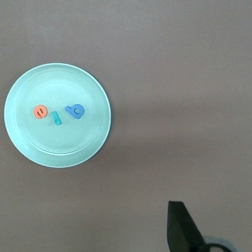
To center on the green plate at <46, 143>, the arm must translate left.
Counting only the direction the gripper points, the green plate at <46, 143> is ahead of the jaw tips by 42cm.
